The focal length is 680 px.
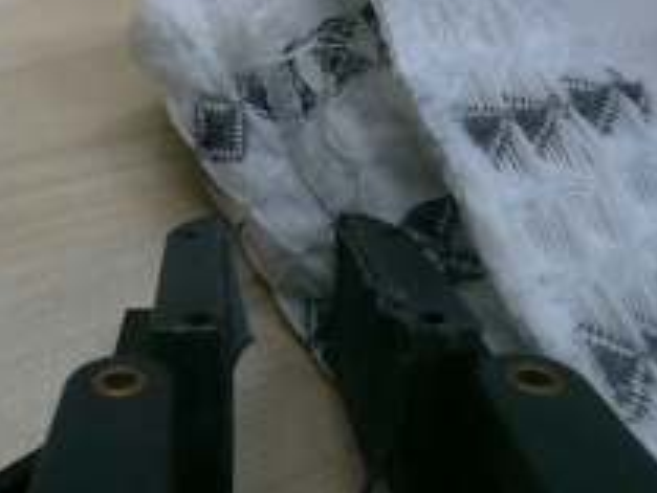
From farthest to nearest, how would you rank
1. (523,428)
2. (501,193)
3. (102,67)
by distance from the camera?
(102,67), (501,193), (523,428)

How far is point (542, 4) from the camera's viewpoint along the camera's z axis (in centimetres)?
10.5

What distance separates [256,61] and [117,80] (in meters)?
0.05

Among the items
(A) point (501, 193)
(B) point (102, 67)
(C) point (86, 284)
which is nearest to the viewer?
(A) point (501, 193)

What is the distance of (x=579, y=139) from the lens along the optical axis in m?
0.10

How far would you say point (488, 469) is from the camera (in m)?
0.07

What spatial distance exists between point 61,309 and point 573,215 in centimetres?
7.5

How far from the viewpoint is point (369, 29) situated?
0.302 ft

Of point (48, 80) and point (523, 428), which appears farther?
point (48, 80)

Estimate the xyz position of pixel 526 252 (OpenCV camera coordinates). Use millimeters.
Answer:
(23, 1, 84)

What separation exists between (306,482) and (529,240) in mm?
51

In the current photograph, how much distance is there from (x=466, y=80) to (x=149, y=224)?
5.9 centimetres

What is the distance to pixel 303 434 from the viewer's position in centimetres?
11.0

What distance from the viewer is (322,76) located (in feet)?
0.30

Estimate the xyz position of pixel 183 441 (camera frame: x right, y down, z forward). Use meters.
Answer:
(-0.016, 0.021, 0.073)

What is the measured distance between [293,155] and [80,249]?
0.04 m

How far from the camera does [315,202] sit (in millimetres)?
98

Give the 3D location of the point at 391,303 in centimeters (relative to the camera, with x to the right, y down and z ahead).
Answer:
(0.7, 0.6, 7.8)

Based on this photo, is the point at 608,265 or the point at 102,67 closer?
the point at 608,265

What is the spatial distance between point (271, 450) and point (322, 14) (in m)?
0.07

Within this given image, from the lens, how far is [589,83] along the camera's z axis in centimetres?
10.1

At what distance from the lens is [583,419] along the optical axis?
2.59 inches

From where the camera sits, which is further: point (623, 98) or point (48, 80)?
point (48, 80)
